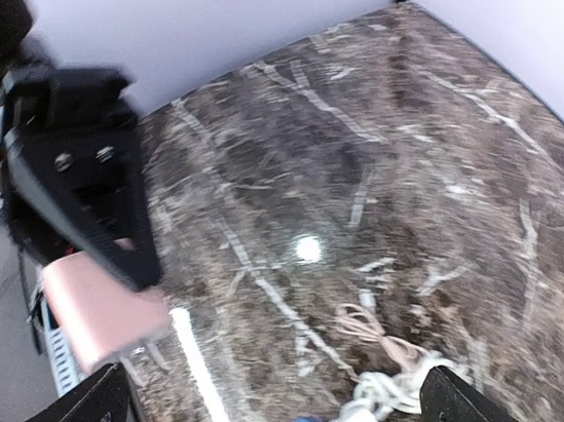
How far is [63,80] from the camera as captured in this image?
0.416ft

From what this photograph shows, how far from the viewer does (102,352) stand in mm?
106

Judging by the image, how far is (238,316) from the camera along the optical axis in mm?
384

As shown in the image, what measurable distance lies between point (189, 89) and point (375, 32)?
14.20 inches

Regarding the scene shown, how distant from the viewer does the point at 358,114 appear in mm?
488

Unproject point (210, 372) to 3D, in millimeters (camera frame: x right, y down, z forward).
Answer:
(-79, 179, 358)

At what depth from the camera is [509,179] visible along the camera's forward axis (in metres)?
0.396

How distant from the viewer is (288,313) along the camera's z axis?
0.375 metres

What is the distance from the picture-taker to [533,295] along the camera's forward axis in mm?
325

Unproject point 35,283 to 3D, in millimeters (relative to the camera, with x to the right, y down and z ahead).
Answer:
(-387, 115, 452)

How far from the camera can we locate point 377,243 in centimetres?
39.4

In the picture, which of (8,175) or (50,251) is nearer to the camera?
(8,175)

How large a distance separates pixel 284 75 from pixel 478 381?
518mm

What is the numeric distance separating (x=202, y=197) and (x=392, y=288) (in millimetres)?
270

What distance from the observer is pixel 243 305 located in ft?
1.275

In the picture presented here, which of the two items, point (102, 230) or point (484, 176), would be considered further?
point (484, 176)

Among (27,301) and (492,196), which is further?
(27,301)

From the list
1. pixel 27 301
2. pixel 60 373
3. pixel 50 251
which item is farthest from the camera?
pixel 27 301

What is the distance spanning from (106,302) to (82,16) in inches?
20.24

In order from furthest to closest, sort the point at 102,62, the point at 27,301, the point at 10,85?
the point at 102,62
the point at 27,301
the point at 10,85

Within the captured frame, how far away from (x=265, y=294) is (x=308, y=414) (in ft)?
0.467

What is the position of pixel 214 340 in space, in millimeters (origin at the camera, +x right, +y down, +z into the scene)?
(-76, 146, 374)

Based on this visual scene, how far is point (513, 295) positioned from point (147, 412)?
44.1 cm
